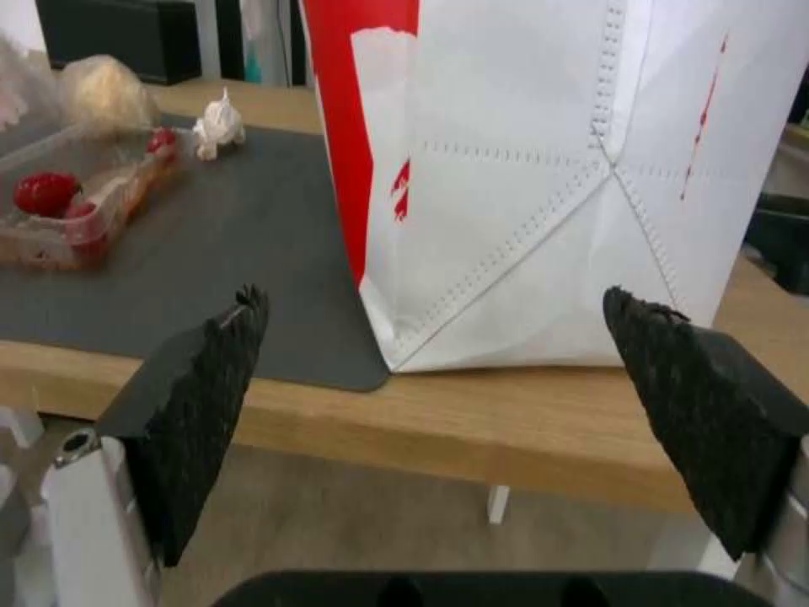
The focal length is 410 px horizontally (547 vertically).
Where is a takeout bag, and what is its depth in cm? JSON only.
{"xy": [535, 154], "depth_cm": 19.6}
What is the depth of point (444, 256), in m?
0.21
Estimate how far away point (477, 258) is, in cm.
21.0
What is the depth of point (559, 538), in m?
1.08
